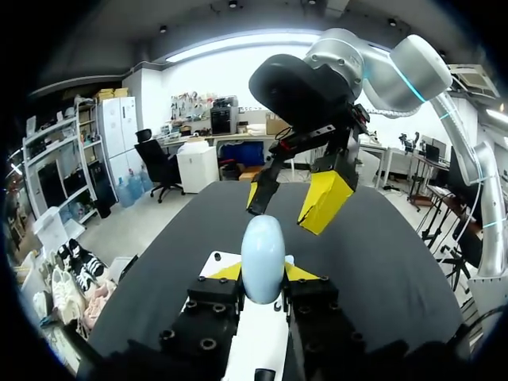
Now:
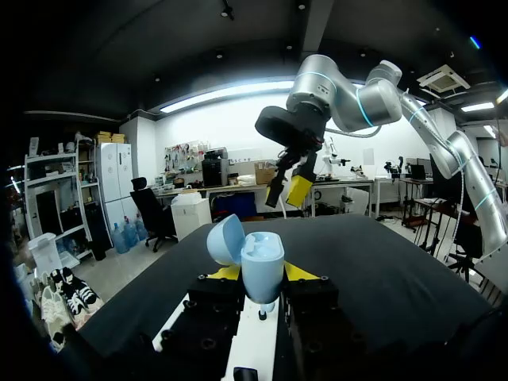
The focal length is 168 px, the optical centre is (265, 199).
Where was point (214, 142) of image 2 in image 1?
[223, 91]
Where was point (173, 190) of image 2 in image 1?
[179, 138]
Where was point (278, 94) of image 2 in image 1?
[297, 46]
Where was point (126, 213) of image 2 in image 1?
[131, 166]
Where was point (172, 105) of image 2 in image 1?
[179, 55]
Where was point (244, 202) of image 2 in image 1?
[252, 150]
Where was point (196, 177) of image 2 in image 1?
[204, 124]
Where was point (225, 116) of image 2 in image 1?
[237, 64]
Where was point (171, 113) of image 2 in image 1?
[178, 62]
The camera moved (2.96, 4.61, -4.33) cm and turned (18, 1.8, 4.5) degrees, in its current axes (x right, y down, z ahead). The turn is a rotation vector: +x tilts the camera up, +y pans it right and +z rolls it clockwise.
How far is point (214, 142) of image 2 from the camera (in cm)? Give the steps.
In image 1: (223, 91)
Lens distortion: too large to triangulate
Depth by eye ≈ 305.2 cm
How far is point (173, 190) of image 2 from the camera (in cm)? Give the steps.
In image 1: (179, 138)
Lens distortion: too large to triangulate
Depth by eye ≈ 291.2 cm
